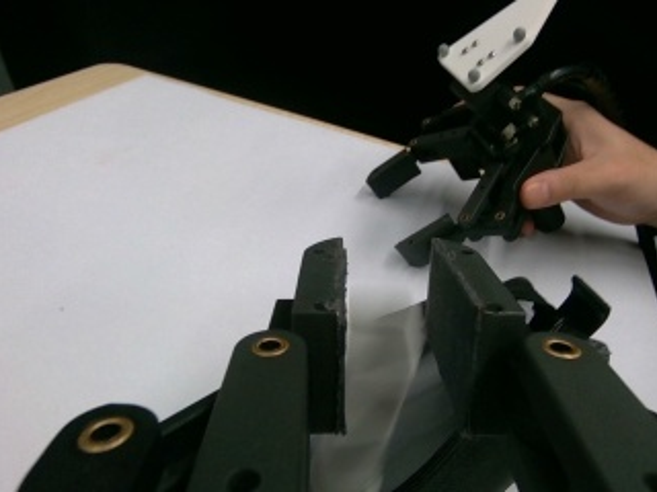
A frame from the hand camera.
How far off is pixel (155, 329) from whoever took this picture? Tell me briefly.
Along the camera's viewing axis, pixel (155, 329) is 9.3 in out.
How much distance separates the camera from pixel (315, 374)? Tell me briefly.
The depth of pixel (315, 374) is 3.1 in.
How far away from the viewer does pixel (83, 357) sit? Tell me briefly.
The distance between the lens and pixel (83, 357) is 8.6 in.
Which is nearest the camera out of pixel (87, 234) and pixel (128, 322)? Tell me briefly.
Checking pixel (87, 234) against pixel (128, 322), the one with less depth is pixel (128, 322).
Is pixel (524, 95) nearer to the point the photo was taken from than pixel (499, 427)? Answer yes or no.
no
What is the direct line distance between pixel (155, 329) and pixel (524, 95)? Tell me briefly.
The real-world distance between pixel (155, 329) and pixel (524, 95) is approximately 9.4 in.
